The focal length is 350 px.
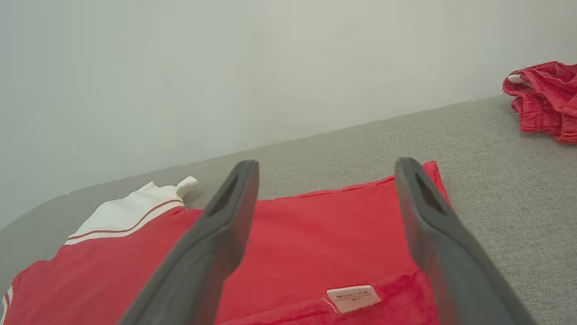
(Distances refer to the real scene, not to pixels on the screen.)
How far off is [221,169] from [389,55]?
351mm

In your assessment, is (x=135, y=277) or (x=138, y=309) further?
(x=135, y=277)

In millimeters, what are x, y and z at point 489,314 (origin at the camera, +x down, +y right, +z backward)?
(27, 35, -56)

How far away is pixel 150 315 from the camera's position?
65mm

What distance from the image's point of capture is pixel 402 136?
1.332 ft

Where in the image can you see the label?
(352, 298)

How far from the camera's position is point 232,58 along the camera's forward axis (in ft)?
2.175

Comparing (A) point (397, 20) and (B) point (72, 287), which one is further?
(A) point (397, 20)

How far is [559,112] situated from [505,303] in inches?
11.75

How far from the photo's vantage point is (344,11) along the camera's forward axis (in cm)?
57.9

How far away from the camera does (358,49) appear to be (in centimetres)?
60.0

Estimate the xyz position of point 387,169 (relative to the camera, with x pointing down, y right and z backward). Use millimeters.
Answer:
(7, 101, -343)

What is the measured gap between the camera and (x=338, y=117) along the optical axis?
665mm

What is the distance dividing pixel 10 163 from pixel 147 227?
2.450 feet

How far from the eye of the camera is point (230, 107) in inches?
27.85

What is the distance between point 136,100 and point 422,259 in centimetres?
76.5

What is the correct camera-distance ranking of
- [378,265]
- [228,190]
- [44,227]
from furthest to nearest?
1. [44,227]
2. [378,265]
3. [228,190]

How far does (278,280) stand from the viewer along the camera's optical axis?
0.257m
